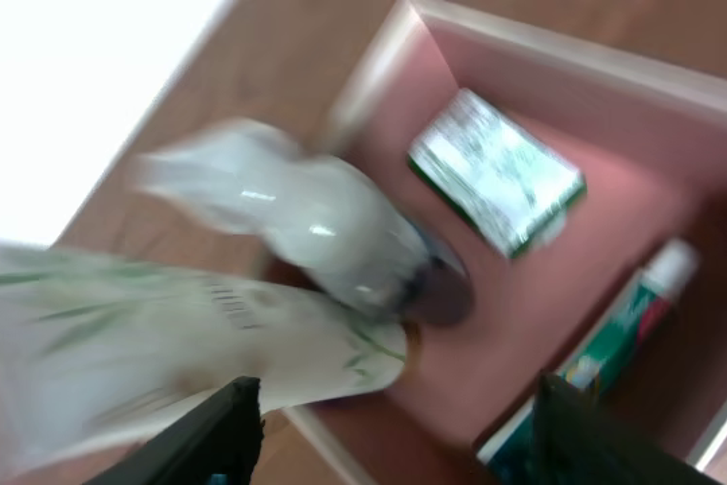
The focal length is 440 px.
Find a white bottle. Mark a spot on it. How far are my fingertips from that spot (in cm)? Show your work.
Where the fingertips would meet: pixel (383, 398), depth ~ 9.5 cm
White bottle: pixel (236, 174), depth ~ 13.1 cm
Ahead = object depth - fingertip depth = 13.1 - 9.5 = 3.6 cm
Right of the fingertips ~ -4.5 cm
Down from the fingertips ~ -5.4 cm
Straight-line distance = sqrt(ahead**2 + right**2 + down**2) = sqrt(3.6**2 + (-4.5)**2 + (-5.4)**2) = 7.9 cm
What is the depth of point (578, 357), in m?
0.209
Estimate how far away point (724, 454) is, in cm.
19.0
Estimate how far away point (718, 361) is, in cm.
17.6
